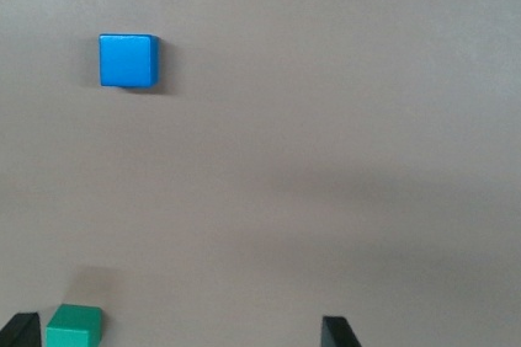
shift to point the gripper at the blue block at (128, 54): left: 0.072 metres and up: 0.121 metres
the blue block at (128, 54) forward offset from the gripper tips along the approach axis: 0.315 metres
